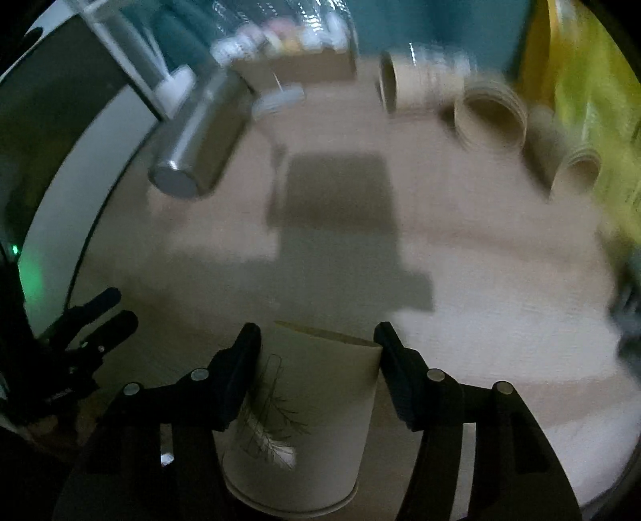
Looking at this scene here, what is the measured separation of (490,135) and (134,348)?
43.5 centimetres

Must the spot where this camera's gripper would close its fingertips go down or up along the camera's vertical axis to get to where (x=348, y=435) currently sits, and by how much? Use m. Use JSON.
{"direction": "down", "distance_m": 0.036}

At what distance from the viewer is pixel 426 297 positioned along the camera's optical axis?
159 millimetres

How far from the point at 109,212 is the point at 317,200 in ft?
1.26

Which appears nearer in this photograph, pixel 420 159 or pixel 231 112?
pixel 420 159

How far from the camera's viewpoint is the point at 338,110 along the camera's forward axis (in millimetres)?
260

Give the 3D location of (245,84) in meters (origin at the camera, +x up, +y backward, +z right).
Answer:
(0.252, -0.273, -0.102)

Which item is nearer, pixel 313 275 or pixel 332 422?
pixel 332 422

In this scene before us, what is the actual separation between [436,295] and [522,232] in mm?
104

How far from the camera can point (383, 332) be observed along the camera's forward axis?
0.10 metres

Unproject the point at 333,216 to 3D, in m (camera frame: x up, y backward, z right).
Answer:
(0.038, -0.201, 0.013)

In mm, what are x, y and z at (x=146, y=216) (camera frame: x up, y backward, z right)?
(62, -268, -228)

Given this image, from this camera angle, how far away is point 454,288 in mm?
156

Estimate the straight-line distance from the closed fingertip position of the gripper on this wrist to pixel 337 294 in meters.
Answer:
0.05

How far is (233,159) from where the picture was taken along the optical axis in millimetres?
264

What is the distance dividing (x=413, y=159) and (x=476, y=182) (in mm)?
65

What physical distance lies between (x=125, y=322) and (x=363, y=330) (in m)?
0.18

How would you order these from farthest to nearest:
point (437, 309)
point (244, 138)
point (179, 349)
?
point (244, 138), point (179, 349), point (437, 309)

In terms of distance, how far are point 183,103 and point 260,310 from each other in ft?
0.81

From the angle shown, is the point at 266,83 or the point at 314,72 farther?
the point at 266,83

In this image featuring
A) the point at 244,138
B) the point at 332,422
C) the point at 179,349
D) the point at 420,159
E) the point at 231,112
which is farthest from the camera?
the point at 244,138

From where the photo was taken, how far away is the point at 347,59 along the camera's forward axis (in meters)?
0.24

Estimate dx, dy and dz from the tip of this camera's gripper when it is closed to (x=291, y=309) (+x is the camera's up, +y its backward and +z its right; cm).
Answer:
(0.2, -4.9, -2.0)

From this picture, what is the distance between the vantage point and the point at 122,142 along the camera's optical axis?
0.33 meters

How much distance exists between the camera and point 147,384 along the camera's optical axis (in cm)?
17.7

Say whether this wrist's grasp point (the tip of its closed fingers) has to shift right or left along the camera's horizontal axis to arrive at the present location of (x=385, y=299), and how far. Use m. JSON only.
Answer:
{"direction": "right", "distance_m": 0.046}

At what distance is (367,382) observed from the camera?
3.50 inches
